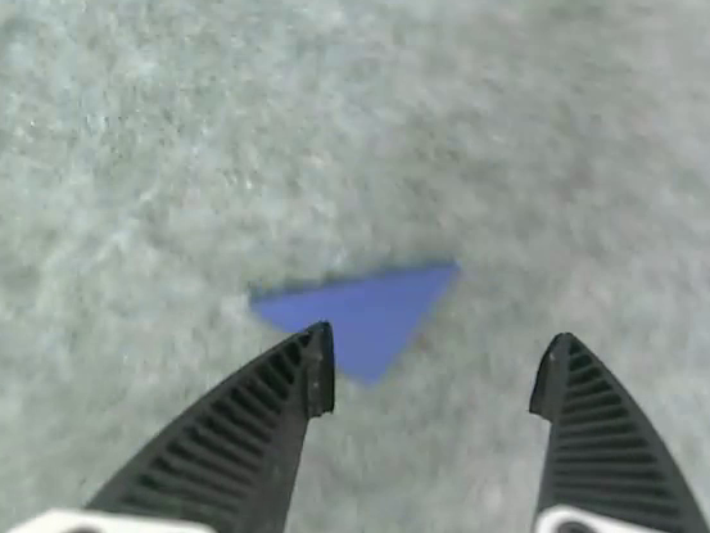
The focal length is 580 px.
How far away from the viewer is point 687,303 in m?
0.222

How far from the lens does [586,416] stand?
0.098 m

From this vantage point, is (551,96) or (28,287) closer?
(28,287)

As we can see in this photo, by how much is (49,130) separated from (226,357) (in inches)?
3.37

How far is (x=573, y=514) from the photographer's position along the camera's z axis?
0.240 ft

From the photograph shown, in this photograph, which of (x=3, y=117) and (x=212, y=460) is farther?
(x=3, y=117)

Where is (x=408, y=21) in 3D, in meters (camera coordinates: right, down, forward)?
(0.018, -0.080, 0.187)

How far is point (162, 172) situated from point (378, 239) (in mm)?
71

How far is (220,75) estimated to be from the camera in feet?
0.582

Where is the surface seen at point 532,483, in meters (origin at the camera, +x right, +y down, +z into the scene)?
(0.067, 0.082, 0.220)

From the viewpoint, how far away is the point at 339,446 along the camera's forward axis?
0.203m

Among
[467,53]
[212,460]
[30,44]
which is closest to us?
[212,460]

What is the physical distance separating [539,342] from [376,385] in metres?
0.063

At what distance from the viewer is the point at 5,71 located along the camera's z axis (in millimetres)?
166

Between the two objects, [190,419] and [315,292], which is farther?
[315,292]

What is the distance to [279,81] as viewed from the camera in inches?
7.12

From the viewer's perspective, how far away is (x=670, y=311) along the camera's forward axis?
221 mm

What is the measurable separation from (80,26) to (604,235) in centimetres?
18.5

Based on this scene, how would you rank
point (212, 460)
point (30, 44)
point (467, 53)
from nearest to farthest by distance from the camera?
1. point (212, 460)
2. point (30, 44)
3. point (467, 53)

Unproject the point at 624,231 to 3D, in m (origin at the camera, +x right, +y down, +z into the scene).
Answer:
(0.100, -0.013, 0.212)

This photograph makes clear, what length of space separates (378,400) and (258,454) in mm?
114

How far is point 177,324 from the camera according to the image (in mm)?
186

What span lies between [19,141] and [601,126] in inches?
7.41
